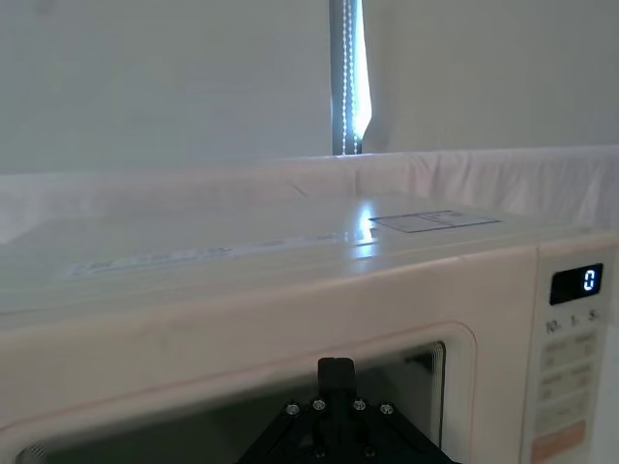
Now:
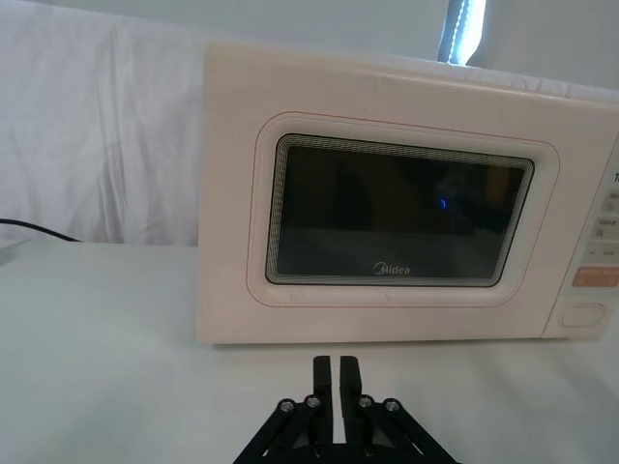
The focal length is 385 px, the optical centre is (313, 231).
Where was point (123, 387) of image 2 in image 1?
out of view
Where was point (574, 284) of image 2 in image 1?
[534, 459]
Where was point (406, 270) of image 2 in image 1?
out of view
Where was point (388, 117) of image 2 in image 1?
[196, 374]
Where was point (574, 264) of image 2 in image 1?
[526, 440]
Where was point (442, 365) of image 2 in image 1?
out of view
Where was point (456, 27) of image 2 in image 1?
[344, 104]
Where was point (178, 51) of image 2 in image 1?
out of view
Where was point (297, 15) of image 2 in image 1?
[164, 121]
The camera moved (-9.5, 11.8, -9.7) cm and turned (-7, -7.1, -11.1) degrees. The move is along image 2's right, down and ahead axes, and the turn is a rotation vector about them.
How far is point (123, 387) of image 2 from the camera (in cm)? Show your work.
Same point in image 1: out of view, so can't triangulate
Depth by eye: about 29.0 cm
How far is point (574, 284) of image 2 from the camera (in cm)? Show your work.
Same point in image 1: (534, 459)
Lens distortion: small
Without the rotation = (534, 459) rotated by (7, 7.1, 11.1) degrees = (538, 455)
Parallax in y = 455 - 284 = 171 px
Pixels from centre = 455 - 231 = 224 px
Depth = (focal length * move down - pixels from centre * move ahead) / parallax = (385 * 11.8 - 224 * (-9.7)) / 171 = (4543 - (-2172.8)) / 171 = 6715.8 / 171 = 39.3 cm
